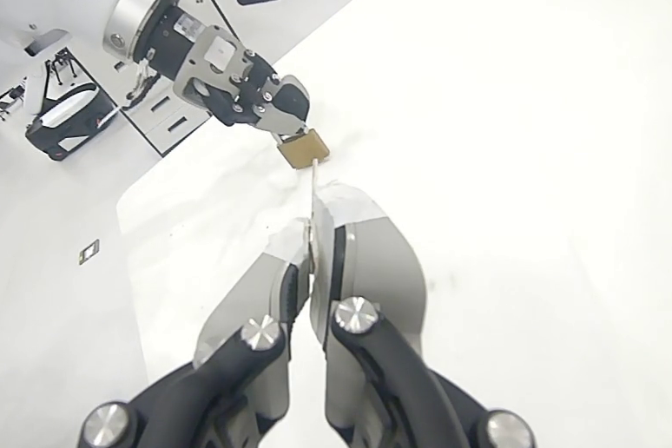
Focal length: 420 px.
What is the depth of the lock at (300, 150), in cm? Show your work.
Real size ≈ 4.3 cm
Edges: (284, 158), (323, 140)
Size in pixels = √((323 - 284)² + (158 - 140)²) = 43 px
Depth = focal length × real size / size in pixels = 420 × 4.3 / 43 = 42.0 cm
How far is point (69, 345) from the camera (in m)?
1.928
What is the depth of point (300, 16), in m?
3.083
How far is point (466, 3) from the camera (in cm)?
48.7
